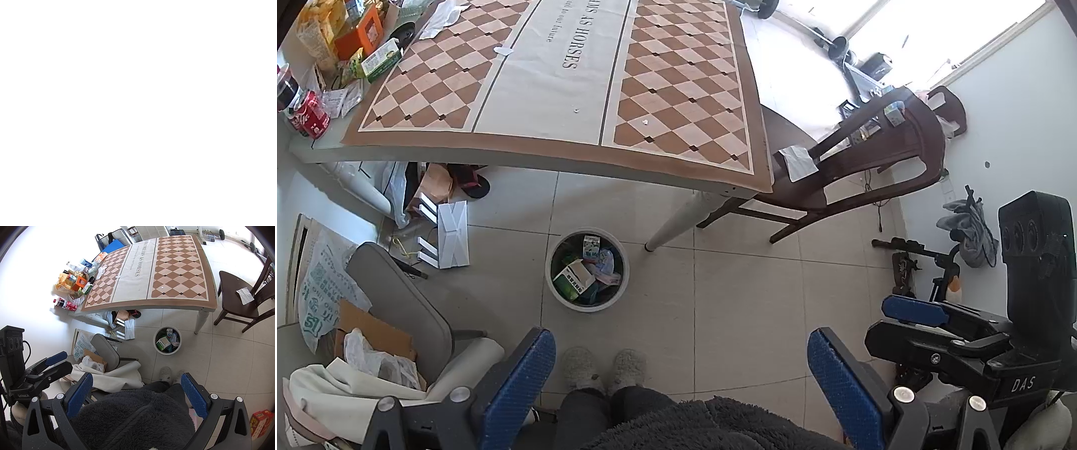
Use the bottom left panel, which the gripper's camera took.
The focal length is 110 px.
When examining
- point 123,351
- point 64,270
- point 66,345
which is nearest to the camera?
point 64,270

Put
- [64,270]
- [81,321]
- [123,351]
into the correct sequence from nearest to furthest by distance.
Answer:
[64,270] → [81,321] → [123,351]

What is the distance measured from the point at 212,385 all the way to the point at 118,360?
3.375 ft

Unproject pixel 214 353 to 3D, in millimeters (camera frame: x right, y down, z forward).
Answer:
(837, 112, 921)

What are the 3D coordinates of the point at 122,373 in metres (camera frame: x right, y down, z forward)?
(-0.137, 0.289, 0.978)

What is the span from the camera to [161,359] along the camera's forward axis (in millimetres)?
1196

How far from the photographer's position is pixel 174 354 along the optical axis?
1.137 meters

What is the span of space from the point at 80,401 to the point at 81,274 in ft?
3.657

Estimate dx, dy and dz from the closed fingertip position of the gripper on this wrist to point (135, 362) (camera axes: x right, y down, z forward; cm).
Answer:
(-1.9, 17.6, 103.7)

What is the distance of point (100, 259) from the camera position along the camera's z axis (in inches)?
30.64

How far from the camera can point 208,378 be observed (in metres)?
0.912

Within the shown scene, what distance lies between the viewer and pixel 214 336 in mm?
942

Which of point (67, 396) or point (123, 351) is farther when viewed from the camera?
point (123, 351)

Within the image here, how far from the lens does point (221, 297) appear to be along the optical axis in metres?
0.915

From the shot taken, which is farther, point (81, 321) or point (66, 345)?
point (81, 321)

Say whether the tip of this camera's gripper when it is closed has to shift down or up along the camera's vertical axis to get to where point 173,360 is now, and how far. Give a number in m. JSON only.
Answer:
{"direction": "down", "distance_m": 0.151}

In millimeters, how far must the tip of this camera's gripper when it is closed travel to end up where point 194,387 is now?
70

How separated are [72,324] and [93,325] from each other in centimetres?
32.5

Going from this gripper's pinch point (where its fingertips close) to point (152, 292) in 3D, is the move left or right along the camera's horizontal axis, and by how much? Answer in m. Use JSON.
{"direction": "right", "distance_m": 0.080}

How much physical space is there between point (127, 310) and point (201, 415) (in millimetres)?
1546

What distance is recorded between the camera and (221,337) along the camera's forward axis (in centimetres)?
90.1

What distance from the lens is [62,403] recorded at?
0.063 m

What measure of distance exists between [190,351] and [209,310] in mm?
753

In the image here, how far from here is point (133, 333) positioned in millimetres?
1398

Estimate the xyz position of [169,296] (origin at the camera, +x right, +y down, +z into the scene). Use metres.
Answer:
(0.150, -0.217, 0.446)

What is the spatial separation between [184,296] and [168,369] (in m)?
0.876

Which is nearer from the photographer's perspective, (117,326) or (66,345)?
(66,345)
